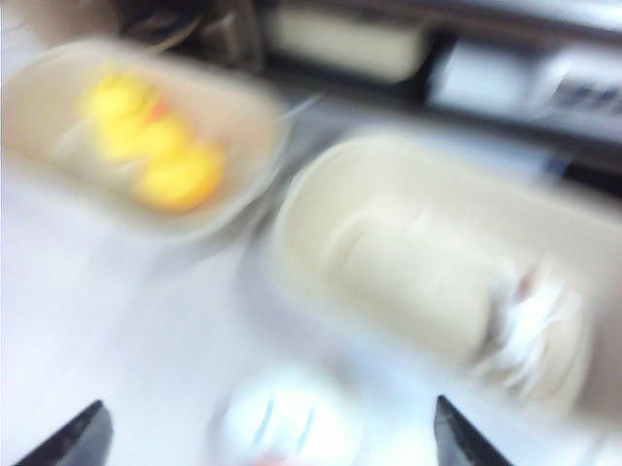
**Question:** Would the gripper have to move left or right to meet the blurry small white doll located at (530,325)?
A: right B: left
**Answer:** A: right

**Question:** How far does the hand need to go straight ahead to be even with the blurry small white doll located at (530,325)?
A: 60 mm B: 19 mm C: 107 mm D: 33 mm
**Answer:** C: 107 mm

